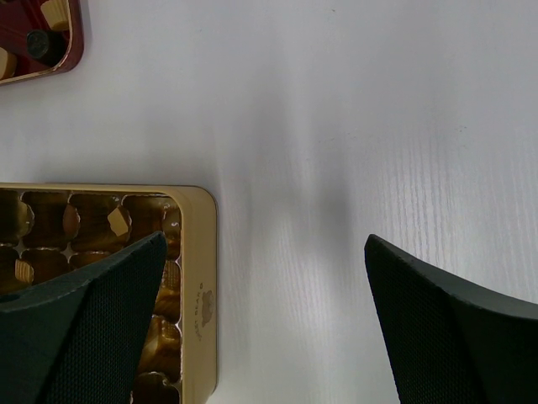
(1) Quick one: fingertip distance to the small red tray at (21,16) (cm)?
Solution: 31.0
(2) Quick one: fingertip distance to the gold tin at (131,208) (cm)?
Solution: 12.4
